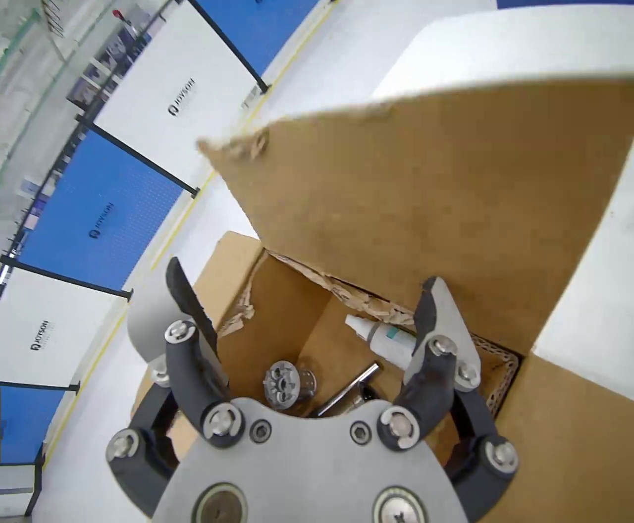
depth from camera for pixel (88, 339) 256 centimetres
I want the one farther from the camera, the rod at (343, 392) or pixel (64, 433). pixel (64, 433)
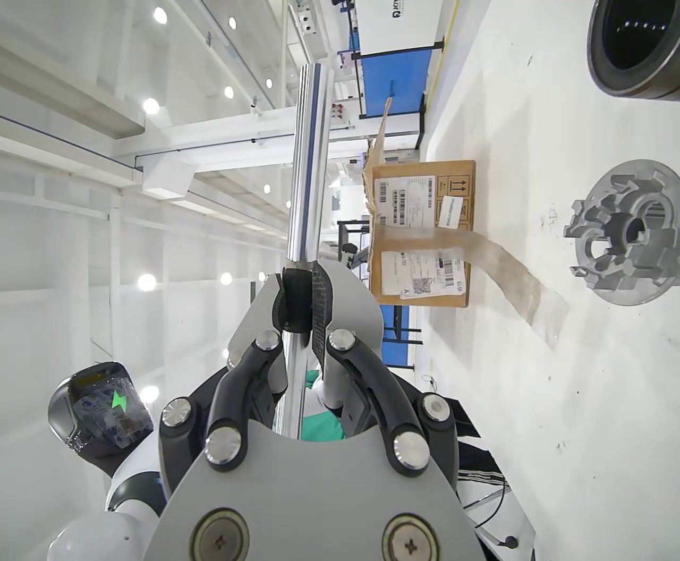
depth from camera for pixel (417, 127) 436 centimetres
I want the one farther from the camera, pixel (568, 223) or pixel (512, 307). pixel (512, 307)
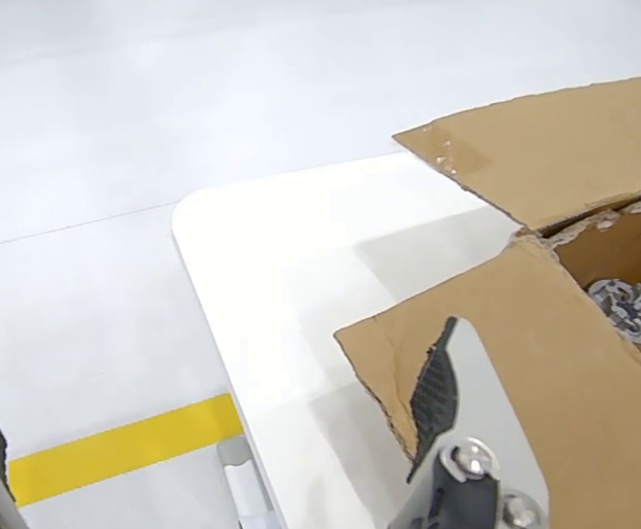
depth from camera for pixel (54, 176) 134 centimetres
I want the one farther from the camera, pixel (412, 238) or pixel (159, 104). pixel (159, 104)
